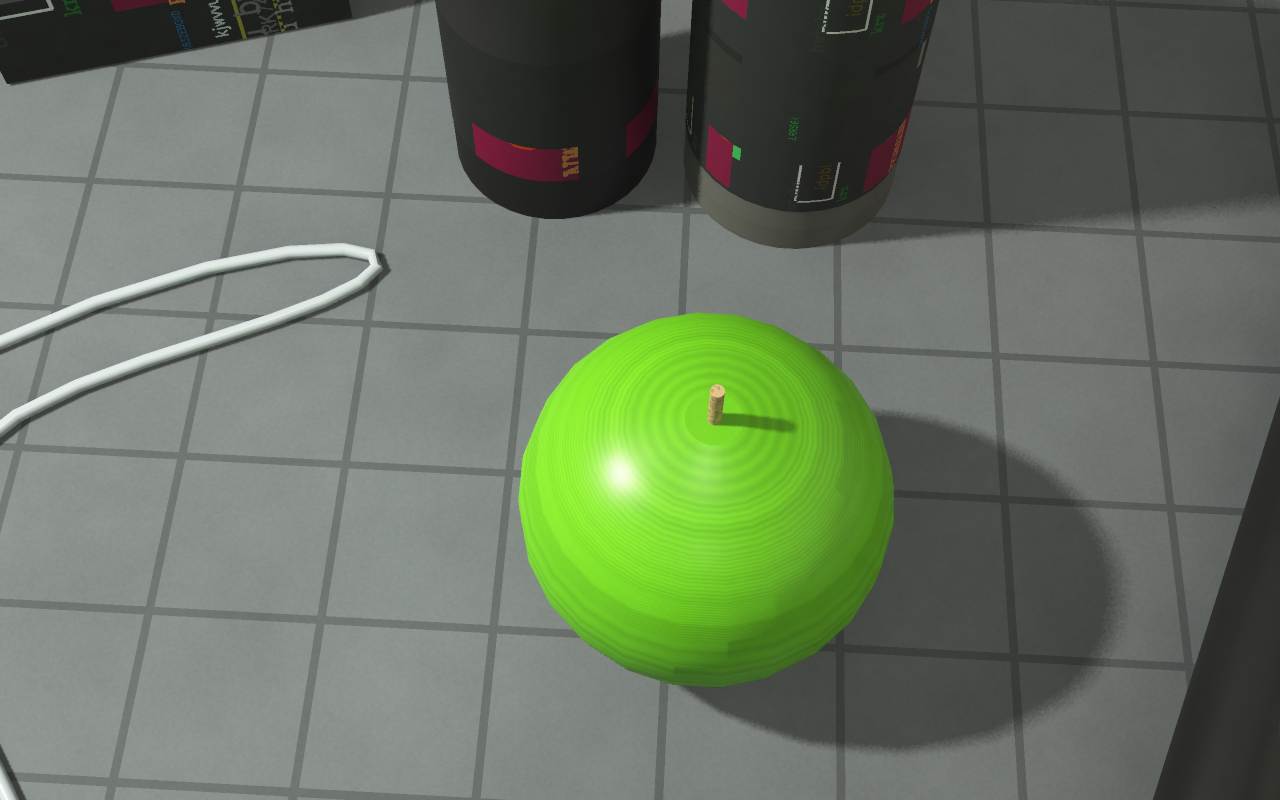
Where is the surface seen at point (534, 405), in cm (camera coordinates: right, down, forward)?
(-2.3, 0.1, 35.0)

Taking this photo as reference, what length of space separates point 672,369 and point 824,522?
0.04m

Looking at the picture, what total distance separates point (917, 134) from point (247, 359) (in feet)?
0.55

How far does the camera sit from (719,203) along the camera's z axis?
36.7 centimetres

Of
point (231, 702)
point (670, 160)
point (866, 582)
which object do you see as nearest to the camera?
point (866, 582)

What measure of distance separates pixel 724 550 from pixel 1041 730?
9.1 cm

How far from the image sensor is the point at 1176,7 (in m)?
0.41

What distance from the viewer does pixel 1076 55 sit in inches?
15.72

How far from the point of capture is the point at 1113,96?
0.39 m

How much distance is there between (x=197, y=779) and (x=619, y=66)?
0.552 ft

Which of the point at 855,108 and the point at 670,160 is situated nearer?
the point at 855,108

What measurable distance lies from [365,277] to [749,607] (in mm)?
137

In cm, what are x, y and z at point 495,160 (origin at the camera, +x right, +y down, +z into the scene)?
(-3.3, -5.4, 36.0)

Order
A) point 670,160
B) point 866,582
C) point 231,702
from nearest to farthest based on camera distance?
point 866,582 → point 231,702 → point 670,160

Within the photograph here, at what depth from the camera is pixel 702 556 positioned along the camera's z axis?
270 millimetres

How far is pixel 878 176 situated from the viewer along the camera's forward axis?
14.08 inches

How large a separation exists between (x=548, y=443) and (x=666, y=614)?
0.04m

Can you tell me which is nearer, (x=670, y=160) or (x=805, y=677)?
(x=805, y=677)

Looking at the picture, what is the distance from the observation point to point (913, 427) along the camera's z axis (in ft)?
1.14

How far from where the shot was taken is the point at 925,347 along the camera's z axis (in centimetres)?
35.8

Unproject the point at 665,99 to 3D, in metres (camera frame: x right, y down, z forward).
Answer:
(0.006, -0.074, 0.391)

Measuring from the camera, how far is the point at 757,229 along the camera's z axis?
0.37 meters
